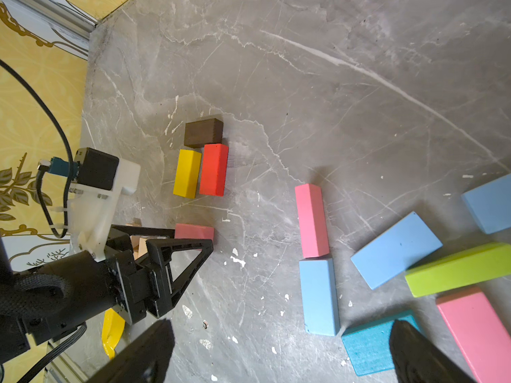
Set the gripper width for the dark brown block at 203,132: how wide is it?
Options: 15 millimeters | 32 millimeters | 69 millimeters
32 millimeters
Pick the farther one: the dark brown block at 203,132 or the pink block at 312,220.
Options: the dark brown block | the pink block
the dark brown block
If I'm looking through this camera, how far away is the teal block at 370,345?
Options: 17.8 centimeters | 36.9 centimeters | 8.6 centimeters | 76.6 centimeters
17.8 centimeters
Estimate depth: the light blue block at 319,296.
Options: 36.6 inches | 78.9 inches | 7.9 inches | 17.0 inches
7.9 inches
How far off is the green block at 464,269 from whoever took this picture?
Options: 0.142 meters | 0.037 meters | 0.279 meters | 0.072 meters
0.142 meters
